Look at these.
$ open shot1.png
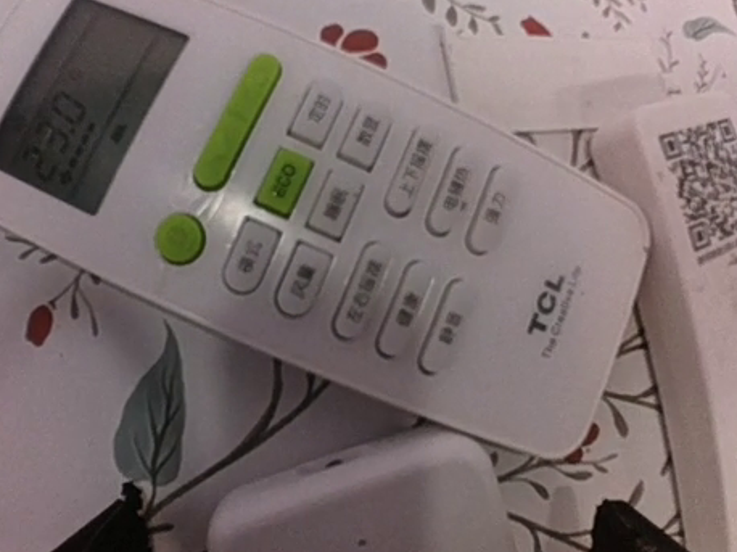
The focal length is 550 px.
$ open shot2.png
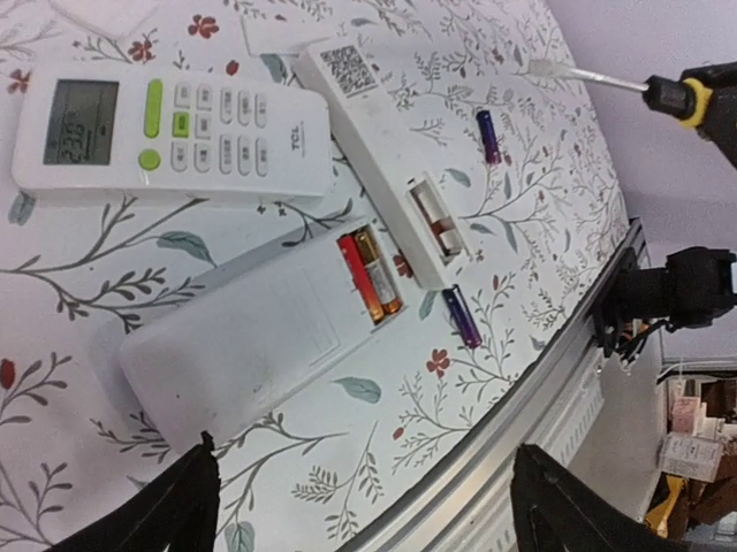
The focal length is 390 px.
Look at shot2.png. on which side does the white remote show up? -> left
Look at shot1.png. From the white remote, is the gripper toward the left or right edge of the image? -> right
